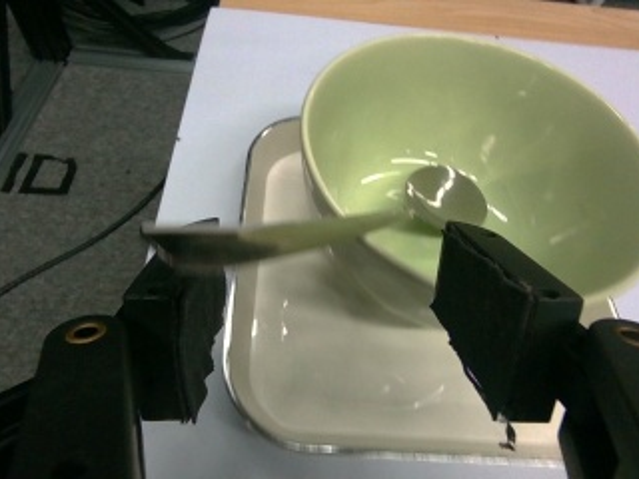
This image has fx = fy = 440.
**Does the plate located at (328, 368) lie beyond 0.07 m of the camera?
[a] Yes
[b] No**
a

**Identify the one closer to the camera: the spot at (634, 238) or the green bowl located at (510, 150).
[a] the green bowl located at (510, 150)
[b] the spot at (634, 238)**
b

**Do you think the spot at (526, 100) or the spot at (100, 136) is closer to the camera?
[a] the spot at (100, 136)
[b] the spot at (526, 100)**
b

